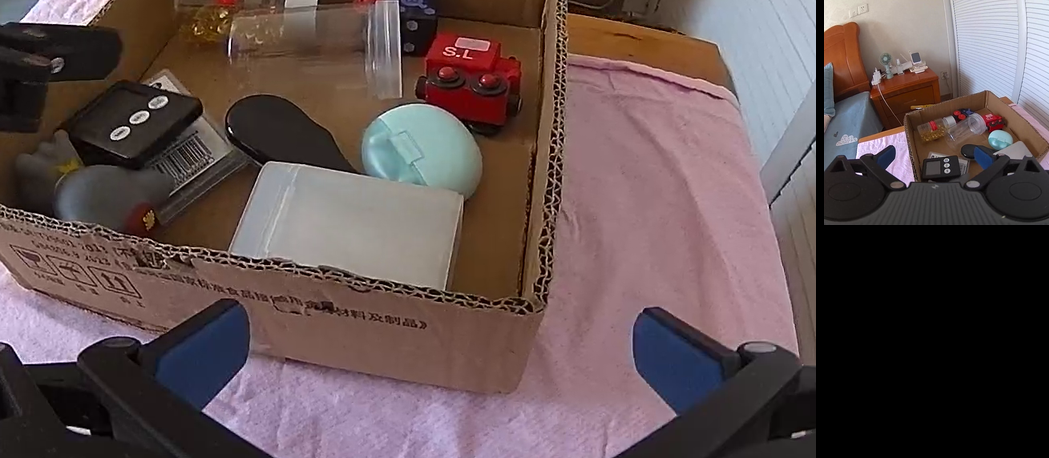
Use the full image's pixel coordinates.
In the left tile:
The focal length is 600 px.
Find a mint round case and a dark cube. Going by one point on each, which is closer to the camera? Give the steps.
Mint round case: pixel (422, 152), depth ~ 26.5 cm
Dark cube: pixel (416, 10), depth ~ 33.8 cm
Depths: 26.5 < 33.8
Closer to the camera: mint round case
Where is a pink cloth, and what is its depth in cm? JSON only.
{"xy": [656, 198], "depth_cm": 30.7}
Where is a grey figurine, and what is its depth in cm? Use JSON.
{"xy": [92, 186], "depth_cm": 22.7}
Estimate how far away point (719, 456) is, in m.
0.062
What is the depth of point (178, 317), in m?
0.222
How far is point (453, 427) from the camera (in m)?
0.226
